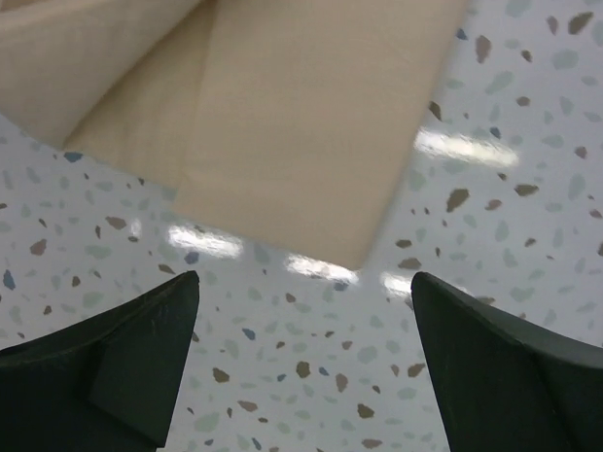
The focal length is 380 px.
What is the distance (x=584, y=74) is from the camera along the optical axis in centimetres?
30.3

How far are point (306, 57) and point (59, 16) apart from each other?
17.6cm

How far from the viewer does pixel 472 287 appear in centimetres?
34.7

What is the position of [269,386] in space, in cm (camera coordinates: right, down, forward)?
(-3.2, 16.5, 38.8)

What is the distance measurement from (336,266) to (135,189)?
0.663ft

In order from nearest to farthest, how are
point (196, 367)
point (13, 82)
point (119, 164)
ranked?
point (13, 82) → point (119, 164) → point (196, 367)

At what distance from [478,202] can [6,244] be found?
1.498ft

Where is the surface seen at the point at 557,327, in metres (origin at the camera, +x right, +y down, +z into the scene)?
(0.239, 0.094, 0.346)

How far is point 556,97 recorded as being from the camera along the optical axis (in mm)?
309

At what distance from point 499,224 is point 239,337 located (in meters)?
0.266

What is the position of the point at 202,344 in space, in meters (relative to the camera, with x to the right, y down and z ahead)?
(-0.100, 0.120, 0.386)

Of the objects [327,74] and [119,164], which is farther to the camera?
[119,164]

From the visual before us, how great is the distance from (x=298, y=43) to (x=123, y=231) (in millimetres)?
236

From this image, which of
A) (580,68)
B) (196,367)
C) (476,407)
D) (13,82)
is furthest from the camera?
(196,367)

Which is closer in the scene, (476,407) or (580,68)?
(476,407)

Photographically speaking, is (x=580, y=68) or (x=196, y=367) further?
(x=196, y=367)

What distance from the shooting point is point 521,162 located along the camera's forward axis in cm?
32.1

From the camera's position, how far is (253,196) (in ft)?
1.117

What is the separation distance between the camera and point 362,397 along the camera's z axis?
380mm

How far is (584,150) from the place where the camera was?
12.37 inches

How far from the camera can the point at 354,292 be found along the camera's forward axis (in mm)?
359

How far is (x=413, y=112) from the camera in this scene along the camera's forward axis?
0.320 metres
